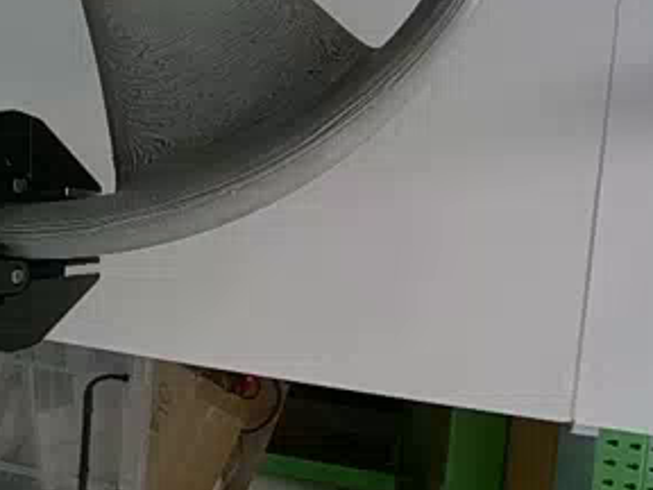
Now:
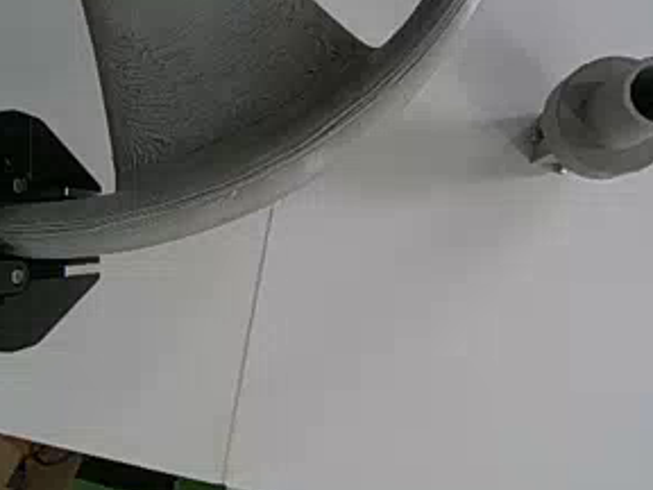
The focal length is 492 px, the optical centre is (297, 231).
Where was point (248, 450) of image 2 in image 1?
[596, 389]
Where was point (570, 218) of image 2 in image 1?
out of view
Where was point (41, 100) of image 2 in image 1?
hidden
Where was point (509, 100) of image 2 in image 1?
out of view
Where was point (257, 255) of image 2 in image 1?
[589, 205]
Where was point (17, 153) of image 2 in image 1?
on the gripper
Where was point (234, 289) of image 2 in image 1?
[569, 239]
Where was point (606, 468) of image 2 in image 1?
out of view
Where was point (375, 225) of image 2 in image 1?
out of view
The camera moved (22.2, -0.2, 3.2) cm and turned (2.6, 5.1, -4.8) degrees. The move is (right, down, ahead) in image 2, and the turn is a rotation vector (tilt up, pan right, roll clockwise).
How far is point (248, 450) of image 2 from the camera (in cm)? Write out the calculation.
In image 1: (596, 389)
Lens distortion: small
With the camera's turn undone = (596, 389) rotated by (-2.6, -5.1, 4.8) degrees = (529, 428)
Shift in x = 529 - 248 = 281 px
Pixels from centre = 529 - 297 = 232 px
Depth = (focal length * move right - pixels from centre * move ahead) / shift = (492 * 22.2 - 232 * 3.2) / 281 = (10922.4 - 742.4) / 281 = 10180 / 281 = 36.2 cm
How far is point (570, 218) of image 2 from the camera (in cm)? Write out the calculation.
In image 1: out of view, so can't triangulate
Estimated depth ≈ 34.8 cm
